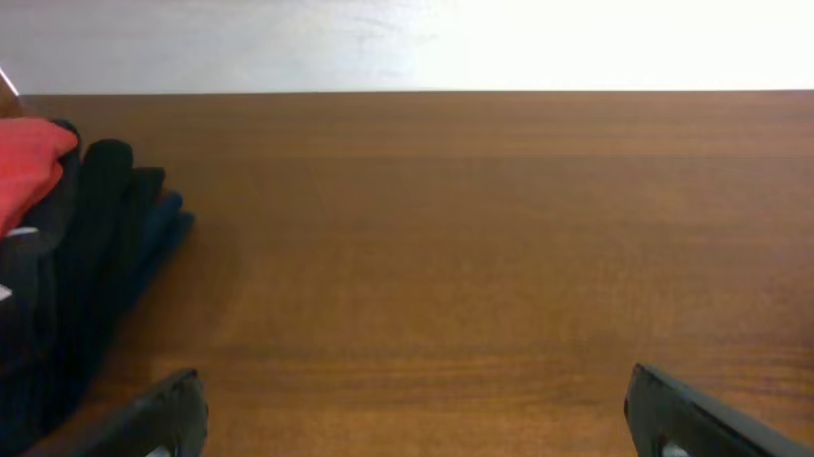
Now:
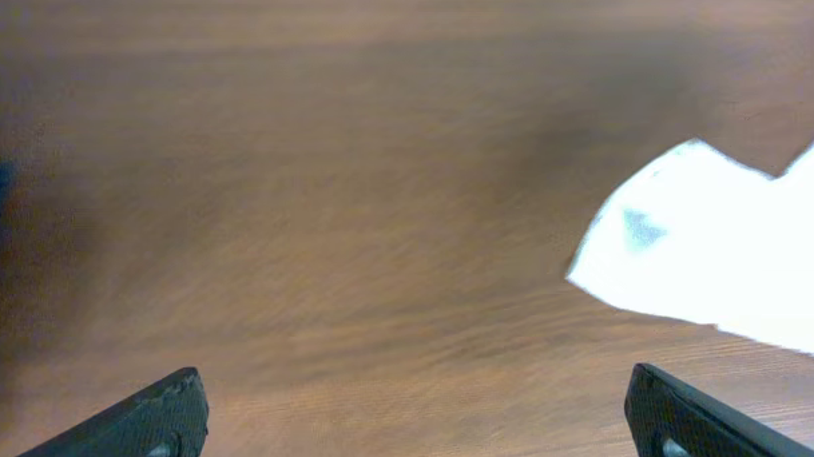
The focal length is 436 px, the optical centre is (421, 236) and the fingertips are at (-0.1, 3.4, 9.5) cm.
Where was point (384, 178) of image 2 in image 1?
[477, 247]
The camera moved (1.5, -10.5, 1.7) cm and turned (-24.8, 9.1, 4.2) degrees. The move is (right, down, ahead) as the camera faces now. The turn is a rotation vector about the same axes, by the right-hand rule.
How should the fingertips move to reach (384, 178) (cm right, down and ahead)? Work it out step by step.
In image 1: (477, 247)
Lens distortion: small
With the camera's turn undone = (477, 247) rotated by (24.8, -9.1, -4.2) degrees = (402, 46)
Disparity in y = 46 - 178 = -132 px
Pixels from centre = 46 - 236 = -190 px
Depth = (focal length * move down - pixels from centre * move ahead) / disparity = (436 * (-10.5) - (-190) * 1.7) / (-132) = (-4578 - (-323)) / (-132) = -4255 / (-132) = 32.2 cm
Right of the camera = (x - centre x) * depth / focal length = (384 - 421) * 32.2 / 436 = -2.7 cm
Down from the camera = (y - centre y) * depth / focal length = (178 - 236) * 32.2 / 436 = -4.3 cm
Offset = (right, down, depth) - fingertips = (-2.7, -4.3, 32.2) - (-0.1, 3.4, 9.5) = (-2.6, -7.7, 22.7) cm
Between the fingers? no
